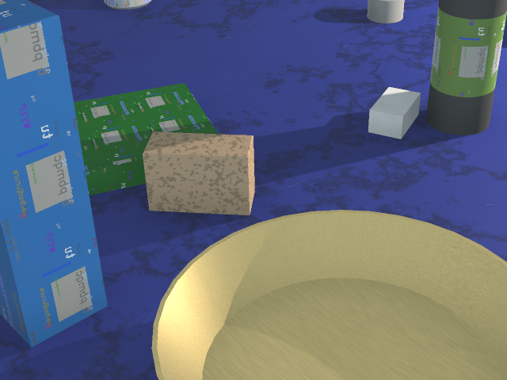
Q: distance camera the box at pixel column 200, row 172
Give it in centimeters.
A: 63.0
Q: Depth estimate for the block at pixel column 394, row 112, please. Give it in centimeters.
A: 74.1
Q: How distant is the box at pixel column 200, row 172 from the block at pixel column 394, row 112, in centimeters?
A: 21.4
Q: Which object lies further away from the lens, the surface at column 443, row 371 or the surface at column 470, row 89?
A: surface at column 470, row 89
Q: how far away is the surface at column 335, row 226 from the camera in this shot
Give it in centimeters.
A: 57.1
